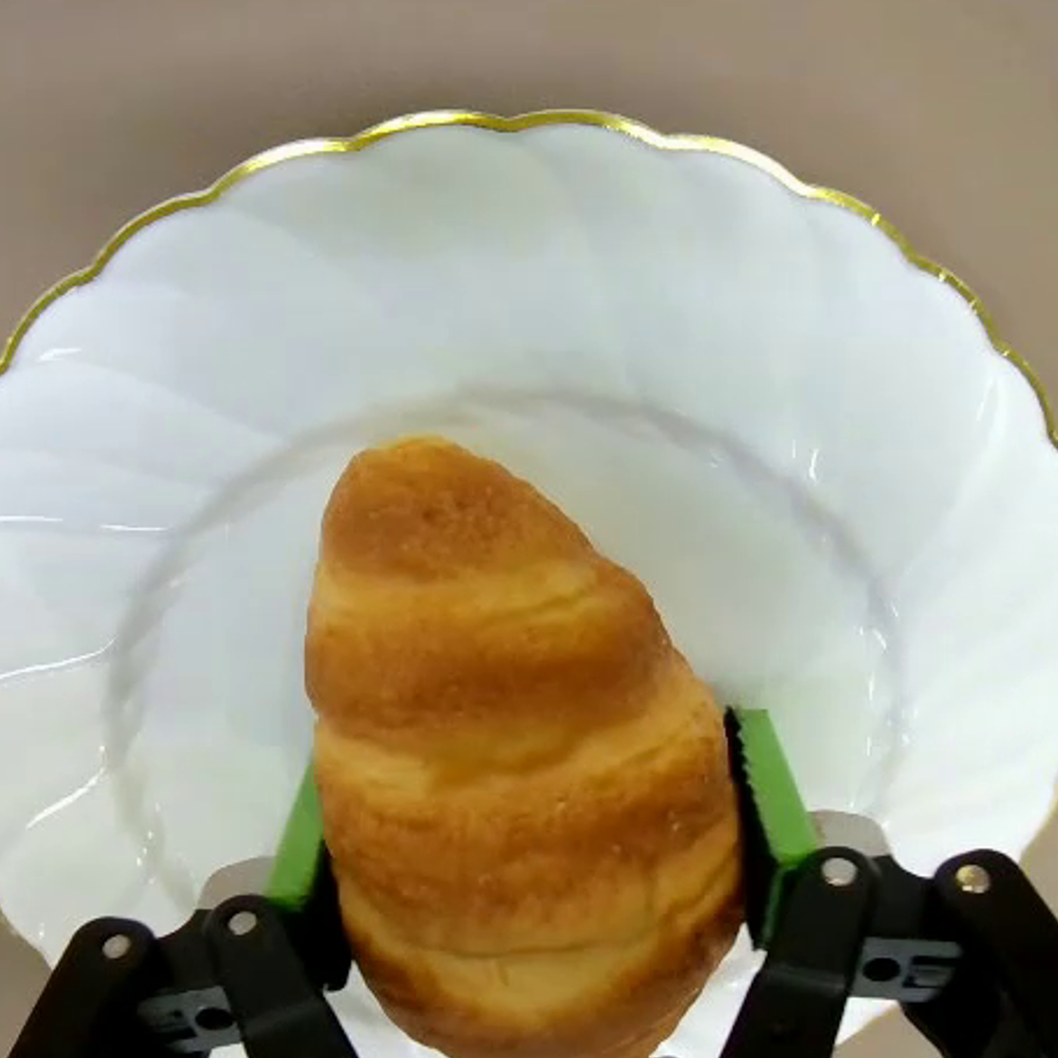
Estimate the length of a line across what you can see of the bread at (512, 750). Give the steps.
Real size ≈ 5.5 cm
Opposite edges: (317, 781), (719, 719)
Apparent size = √((719 - 317)² + (781 - 719)²) = 407 px
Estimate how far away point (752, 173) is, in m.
0.10
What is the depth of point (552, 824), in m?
0.10
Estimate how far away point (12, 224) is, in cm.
11.5
